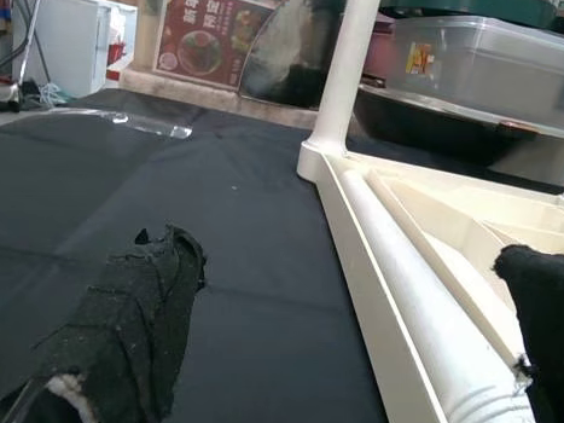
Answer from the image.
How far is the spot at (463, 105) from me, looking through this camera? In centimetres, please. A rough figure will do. 77 centimetres.
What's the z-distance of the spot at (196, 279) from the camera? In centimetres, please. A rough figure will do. 10 centimetres.
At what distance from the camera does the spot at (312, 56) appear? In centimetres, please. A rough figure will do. 109 centimetres.
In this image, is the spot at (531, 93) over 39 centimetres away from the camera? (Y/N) Y.
